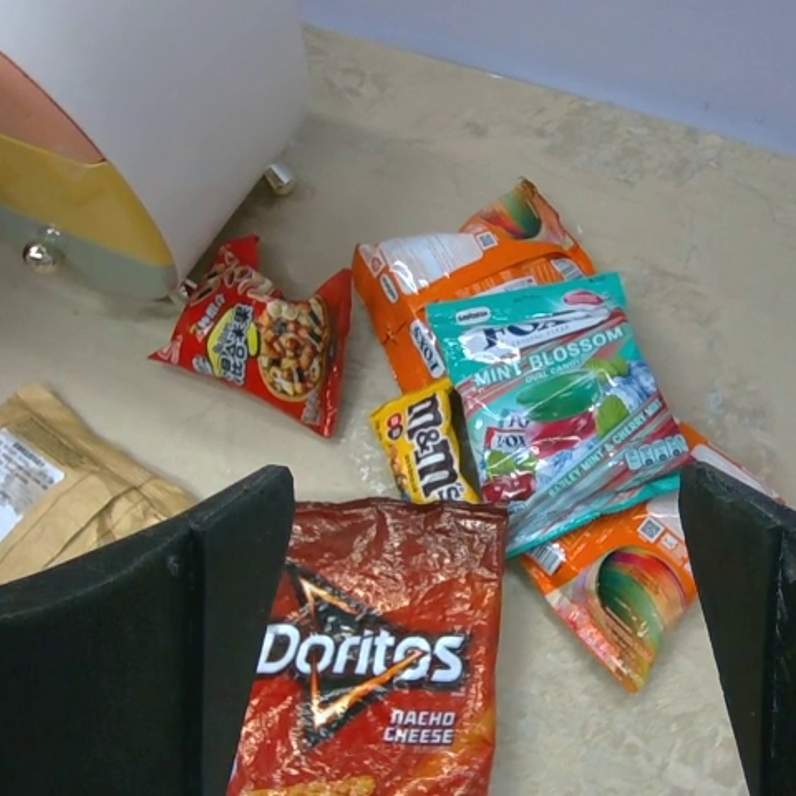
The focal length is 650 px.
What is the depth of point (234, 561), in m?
0.12
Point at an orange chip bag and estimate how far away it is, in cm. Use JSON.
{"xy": [614, 579], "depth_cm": 38.1}
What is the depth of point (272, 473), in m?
0.14
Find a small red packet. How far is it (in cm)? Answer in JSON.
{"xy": [274, 347], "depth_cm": 41.7}
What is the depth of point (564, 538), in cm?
39.1
